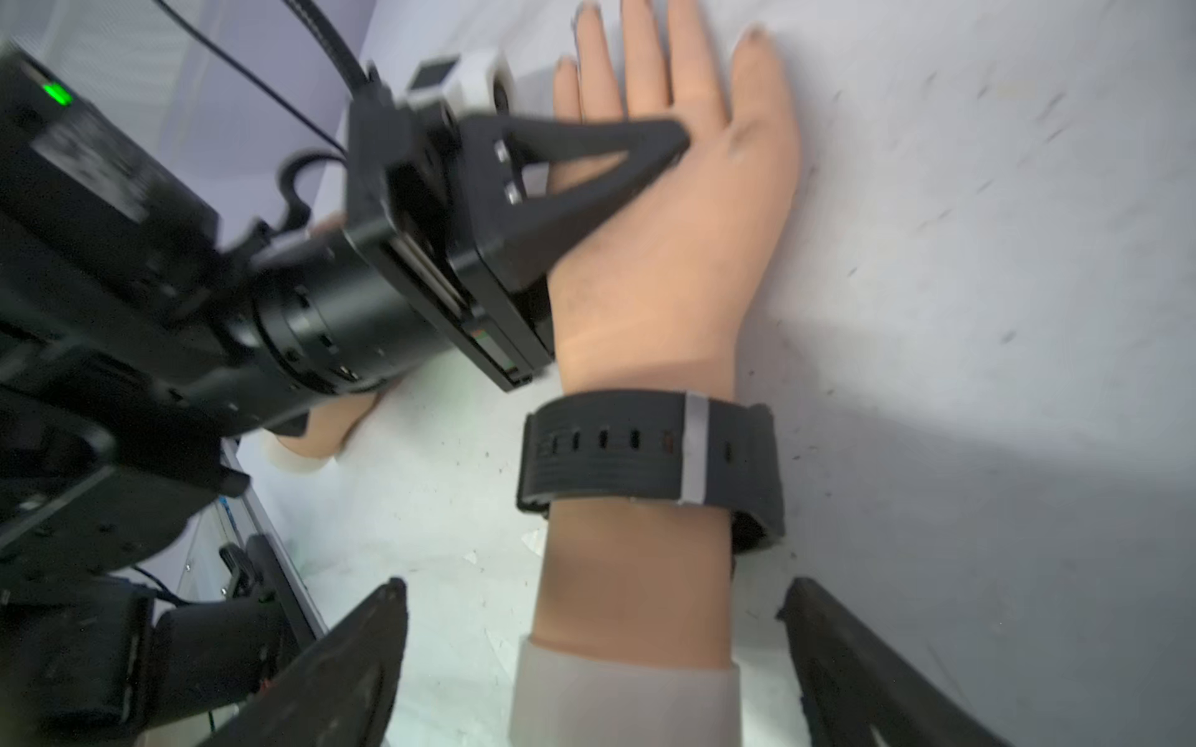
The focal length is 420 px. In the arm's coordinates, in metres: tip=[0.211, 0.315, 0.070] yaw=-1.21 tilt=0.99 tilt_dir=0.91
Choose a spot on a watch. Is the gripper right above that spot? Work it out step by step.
Watch: pixel (679, 447)
Where the gripper would land: (593, 604)
Gap right in the picture ~ 0.024 m
Gap up in the picture ~ 0.032 m
Picture right, in the arm's axes = (cos(yaw), sin(yaw)) = (cos(-1.21), sin(-1.21)) = (0.353, -0.936)
Picture up, in the arm's axes = (-sin(yaw), cos(yaw)) = (0.936, 0.353)
Move = gap right * picture right + gap up * picture up = 0.024 * (0.353, -0.936) + 0.032 * (0.936, 0.353) = (0.038, -0.011) m
Goal = tip + move = (0.211, 0.315) + (0.038, -0.011) = (0.249, 0.304) m
Distance to move = sqrt(0.038**2 + (-0.011)**2) = 0.040 m
Lined up (within 0.02 m)? 0.040 >= 0.02, so no
